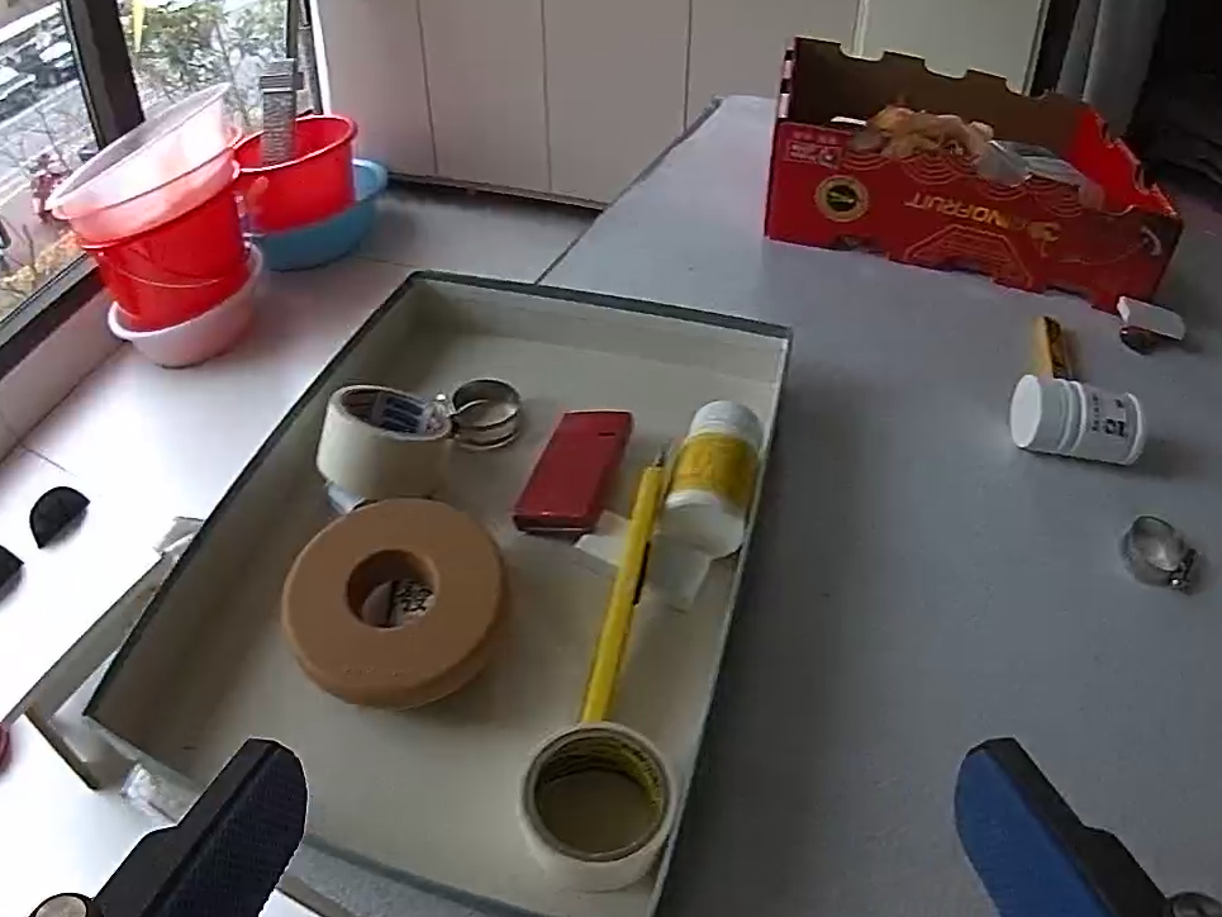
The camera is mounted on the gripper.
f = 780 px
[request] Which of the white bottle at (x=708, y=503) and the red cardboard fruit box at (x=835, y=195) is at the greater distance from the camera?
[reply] red cardboard fruit box
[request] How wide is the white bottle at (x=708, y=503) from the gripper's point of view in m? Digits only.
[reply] 0.032
